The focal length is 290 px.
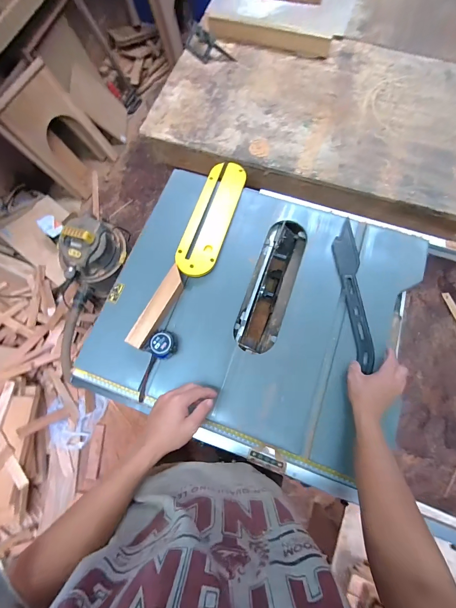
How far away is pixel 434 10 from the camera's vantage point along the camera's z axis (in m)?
1.07

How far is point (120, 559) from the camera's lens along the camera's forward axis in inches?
11.57

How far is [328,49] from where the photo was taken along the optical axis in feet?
3.17

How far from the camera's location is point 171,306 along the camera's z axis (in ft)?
2.12

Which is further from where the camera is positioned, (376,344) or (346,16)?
(346,16)

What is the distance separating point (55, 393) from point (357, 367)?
1460 millimetres

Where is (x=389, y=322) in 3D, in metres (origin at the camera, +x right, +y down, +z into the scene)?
(0.362, 0.042, 0.643)

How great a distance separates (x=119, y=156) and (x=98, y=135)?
0.18 meters

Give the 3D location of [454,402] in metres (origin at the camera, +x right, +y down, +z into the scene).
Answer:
(1.136, 0.493, 1.436)

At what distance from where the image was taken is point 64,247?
1.24m

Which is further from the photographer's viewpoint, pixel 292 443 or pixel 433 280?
pixel 433 280

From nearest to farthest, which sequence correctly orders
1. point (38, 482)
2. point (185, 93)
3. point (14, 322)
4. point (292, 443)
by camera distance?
point (292, 443) < point (185, 93) < point (38, 482) < point (14, 322)

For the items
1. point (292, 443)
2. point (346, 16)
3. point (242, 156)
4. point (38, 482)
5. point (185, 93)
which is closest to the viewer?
point (292, 443)

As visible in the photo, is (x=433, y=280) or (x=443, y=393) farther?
(x=433, y=280)

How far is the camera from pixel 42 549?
333mm

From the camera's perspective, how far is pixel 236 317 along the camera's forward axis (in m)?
0.66

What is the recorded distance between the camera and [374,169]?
2.664ft

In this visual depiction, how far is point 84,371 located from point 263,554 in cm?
50.3

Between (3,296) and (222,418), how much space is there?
1.62m

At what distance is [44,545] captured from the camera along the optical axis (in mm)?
336

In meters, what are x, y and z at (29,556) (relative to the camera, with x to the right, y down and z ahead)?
(-0.227, 0.289, 0.328)

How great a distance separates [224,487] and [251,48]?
1270mm

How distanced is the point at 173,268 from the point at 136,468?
40.0cm
